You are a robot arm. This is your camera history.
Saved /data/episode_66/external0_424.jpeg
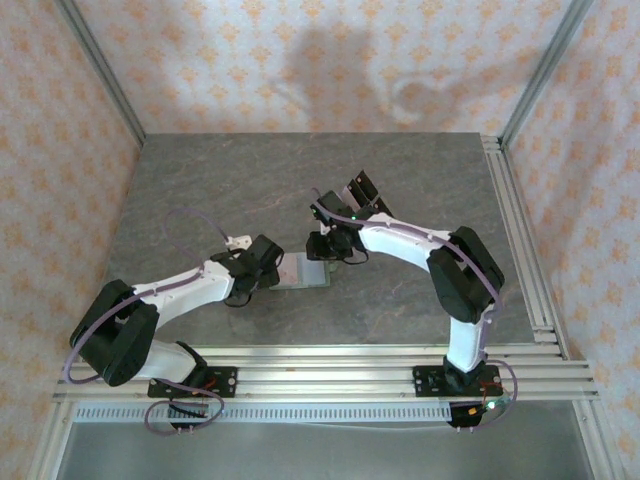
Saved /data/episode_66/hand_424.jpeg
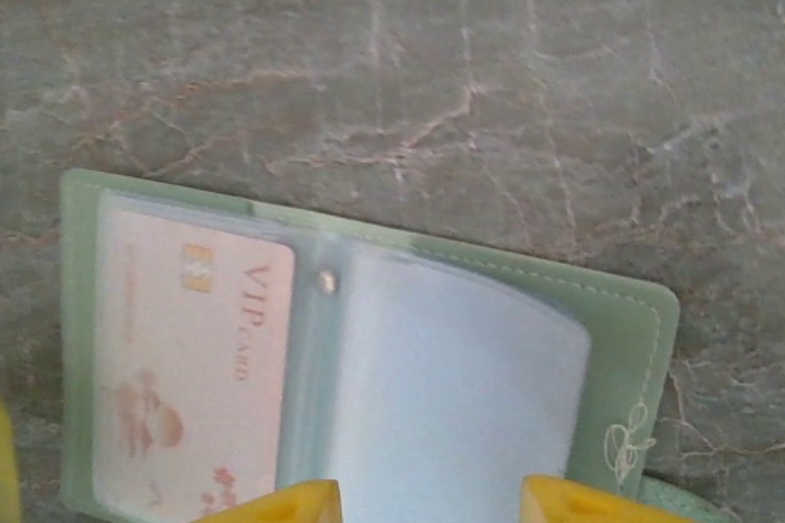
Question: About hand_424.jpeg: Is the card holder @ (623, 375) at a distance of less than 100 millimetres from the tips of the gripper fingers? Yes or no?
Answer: Yes

